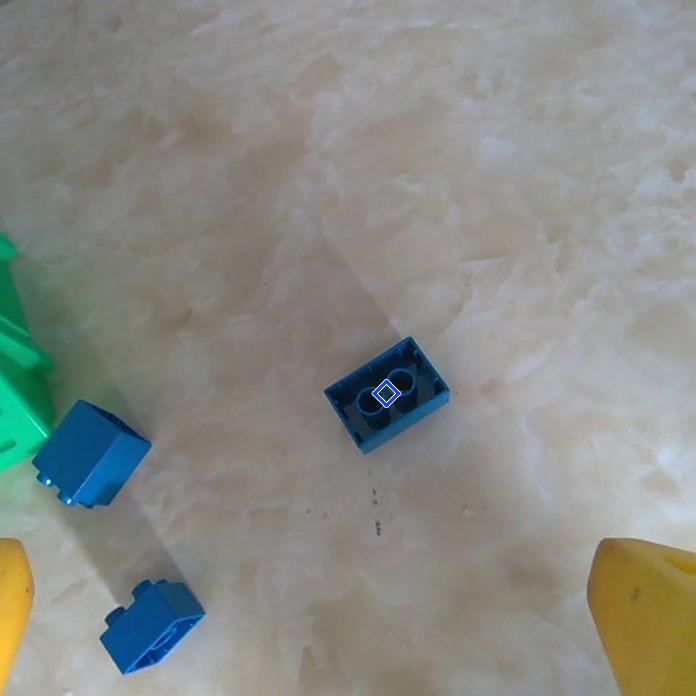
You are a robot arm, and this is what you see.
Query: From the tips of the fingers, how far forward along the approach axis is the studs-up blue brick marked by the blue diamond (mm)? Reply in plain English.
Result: Close to 165 millimeters.
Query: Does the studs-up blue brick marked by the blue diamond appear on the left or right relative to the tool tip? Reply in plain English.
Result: Right, no doubt.
